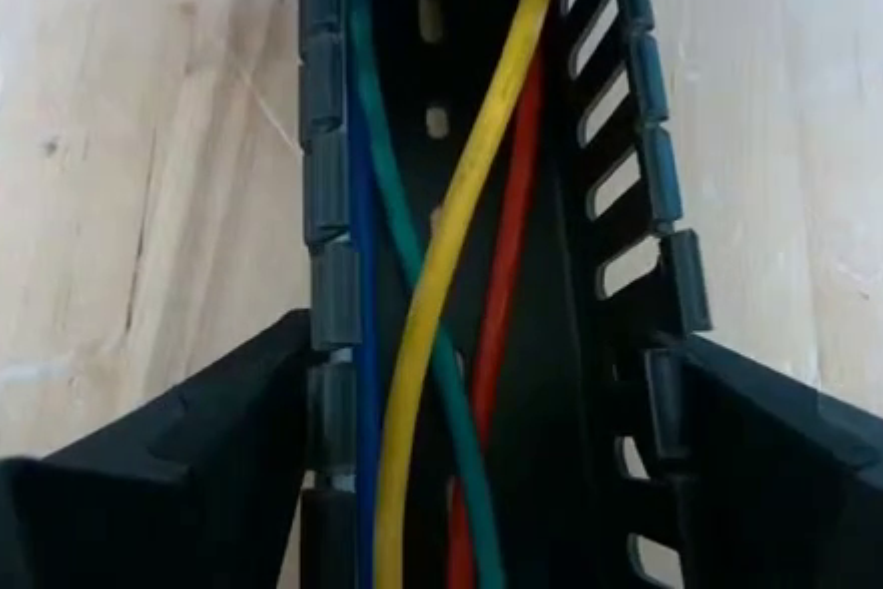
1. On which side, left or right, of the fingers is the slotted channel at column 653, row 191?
Right
